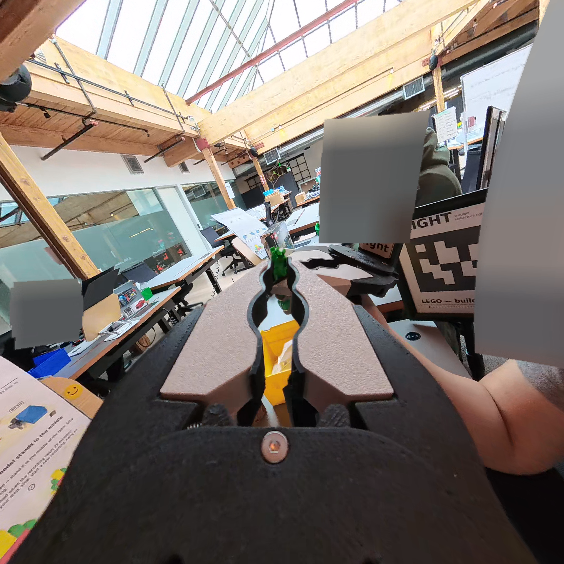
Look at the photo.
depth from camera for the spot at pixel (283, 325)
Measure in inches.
28.4
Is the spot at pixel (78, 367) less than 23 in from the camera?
No
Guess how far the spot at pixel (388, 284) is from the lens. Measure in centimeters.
20.4
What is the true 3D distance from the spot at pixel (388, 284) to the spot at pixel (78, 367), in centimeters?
187.2
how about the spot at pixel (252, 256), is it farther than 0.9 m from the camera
Yes
